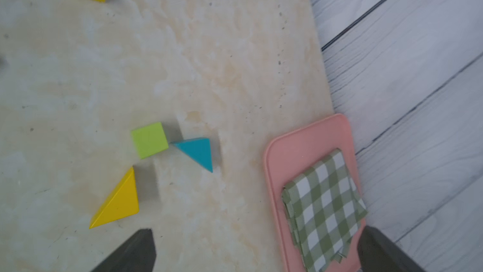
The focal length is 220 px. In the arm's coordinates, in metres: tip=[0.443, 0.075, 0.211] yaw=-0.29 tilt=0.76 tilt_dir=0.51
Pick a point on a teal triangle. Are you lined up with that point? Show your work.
Teal triangle: at (195, 148)
Where the gripper would land if it went straight down: (169, 161)
Gap right in the picture ≈ 0.024 m
Gap up in the picture ≈ 0.017 m
Picture right, in the arm's axes = (cos(yaw), sin(yaw)) = (cos(-0.29), sin(-0.29)) = (0.958, -0.286)
Picture up, in the arm's axes = (-sin(yaw), cos(yaw)) = (0.286, 0.958)
Move = gap right · picture right + gap up · picture up = 0.024 · (0.958, -0.286) + 0.017 · (0.286, 0.958) = (0.028, 0.009) m
New position = tip + move = (0.443, 0.075) + (0.028, 0.009) = (0.471, 0.084) m
Length of the move = √(0.028² + 0.009²) = 0.029 m
Lined up (within 0.02 m)? 0.029 ≥ 0.02, so no
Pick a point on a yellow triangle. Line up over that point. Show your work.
Yellow triangle: at (120, 205)
Where the gripper would land if it went straight down: (169, 161)
Gap right in the picture ≈ -0.049 m
Gap up in the picture ≈ -0.031 m
Picture right, in the arm's axes = (cos(yaw), sin(yaw)) = (cos(-0.29), sin(-0.29)) = (0.958, -0.286)
Picture up, in the arm's axes = (-sin(yaw), cos(yaw)) = (0.286, 0.958)
Move = gap right · picture right + gap up · picture up = -0.049 · (0.958, -0.286) + (-0.031) · (0.286, 0.958) = (-0.056, -0.016) m
New position = tip + move = (0.443, 0.075) + (-0.056, -0.016) = (0.387, 0.059) m
Length of the move = √((-0.056)² + (-0.016)²) = 0.058 m
Already lined up (within 0.02 m)? 0.058 ≥ 0.02, so no
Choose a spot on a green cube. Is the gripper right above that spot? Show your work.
Green cube: at (148, 137)
Where the gripper would land if it went straight down: (169, 161)
Gap right in the picture ≈ -0.027 m
Gap up in the picture ≈ 0.030 m
Picture right, in the arm's axes = (cos(yaw), sin(yaw)) = (cos(-0.29), sin(-0.29)) = (0.958, -0.286)
Picture up, in the arm's axes = (-sin(yaw), cos(yaw)) = (0.286, 0.958)
Move = gap right · picture right + gap up · picture up = -0.027 · (0.958, -0.286) + 0.030 · (0.286, 0.958) = (-0.017, 0.036) m
New position = tip + move = (0.443, 0.075) + (-0.017, 0.036) = (0.426, 0.111) m
Length of the move = √((-0.017)² + 0.036²) = 0.040 m
Lined up (within 0.02 m)? 0.040 ≥ 0.02, so no
